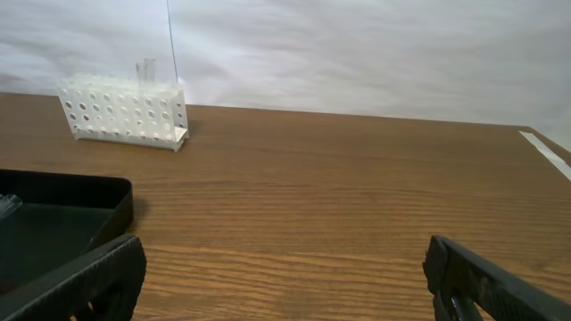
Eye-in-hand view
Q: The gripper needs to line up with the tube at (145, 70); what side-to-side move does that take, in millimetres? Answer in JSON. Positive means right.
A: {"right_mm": -220}
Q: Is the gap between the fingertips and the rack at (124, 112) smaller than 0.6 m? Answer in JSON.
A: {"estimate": true}
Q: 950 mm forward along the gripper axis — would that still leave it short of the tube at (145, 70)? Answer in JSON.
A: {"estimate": false}
